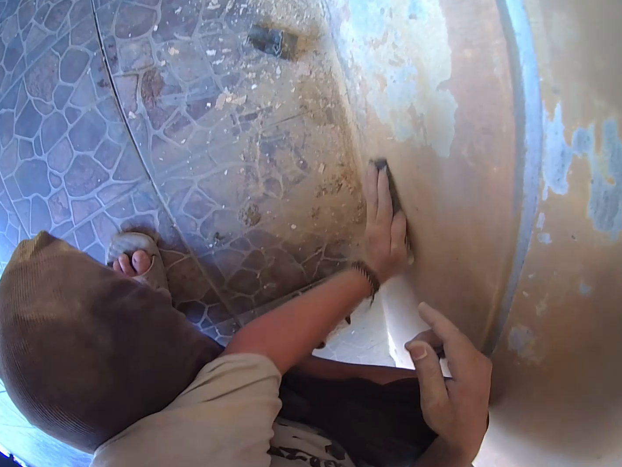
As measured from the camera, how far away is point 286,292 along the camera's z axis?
501 millimetres

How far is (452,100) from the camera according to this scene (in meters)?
0.190

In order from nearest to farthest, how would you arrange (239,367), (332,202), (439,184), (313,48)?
1. (239,367)
2. (439,184)
3. (313,48)
4. (332,202)

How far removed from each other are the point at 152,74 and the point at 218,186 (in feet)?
0.647

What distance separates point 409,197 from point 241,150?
0.240m

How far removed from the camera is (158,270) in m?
0.383

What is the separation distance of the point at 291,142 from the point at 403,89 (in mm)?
186

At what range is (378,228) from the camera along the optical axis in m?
0.361

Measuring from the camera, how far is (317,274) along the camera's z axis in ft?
1.644

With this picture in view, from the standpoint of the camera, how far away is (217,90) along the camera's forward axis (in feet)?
1.027

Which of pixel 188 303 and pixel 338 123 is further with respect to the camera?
pixel 188 303

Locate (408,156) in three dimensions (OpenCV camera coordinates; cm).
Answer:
(11.5, -9.0, 29.3)

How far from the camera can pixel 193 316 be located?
45.8cm

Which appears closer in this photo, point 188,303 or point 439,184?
point 439,184

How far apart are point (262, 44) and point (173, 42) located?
12.5 centimetres

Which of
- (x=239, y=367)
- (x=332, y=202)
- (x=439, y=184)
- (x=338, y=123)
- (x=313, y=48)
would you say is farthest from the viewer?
(x=332, y=202)

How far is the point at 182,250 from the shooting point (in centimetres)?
39.7

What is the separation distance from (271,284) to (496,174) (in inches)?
15.75

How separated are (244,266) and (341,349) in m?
0.354

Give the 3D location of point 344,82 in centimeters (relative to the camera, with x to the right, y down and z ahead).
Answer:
(4.7, -22.1, 34.9)

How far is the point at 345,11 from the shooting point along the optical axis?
25.0 cm

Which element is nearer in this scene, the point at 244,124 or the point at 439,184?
the point at 439,184

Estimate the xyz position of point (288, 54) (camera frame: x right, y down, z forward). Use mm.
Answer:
(-31, -236, 298)
